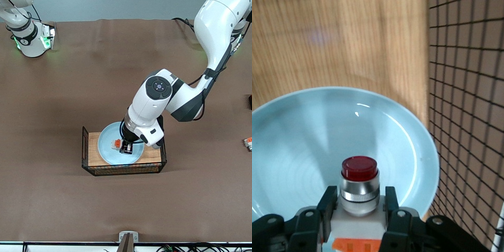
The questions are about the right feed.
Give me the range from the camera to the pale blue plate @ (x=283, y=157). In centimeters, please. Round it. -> That's 16 cm.
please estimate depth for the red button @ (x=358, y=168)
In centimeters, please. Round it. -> Roughly 13 cm from the viewpoint.
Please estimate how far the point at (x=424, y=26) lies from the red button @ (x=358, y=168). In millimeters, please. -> Just about 113 mm.
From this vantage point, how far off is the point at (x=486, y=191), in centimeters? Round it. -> 48 cm.
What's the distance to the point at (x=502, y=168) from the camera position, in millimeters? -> Its depth is about 461 mm.
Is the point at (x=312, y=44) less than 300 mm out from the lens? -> yes
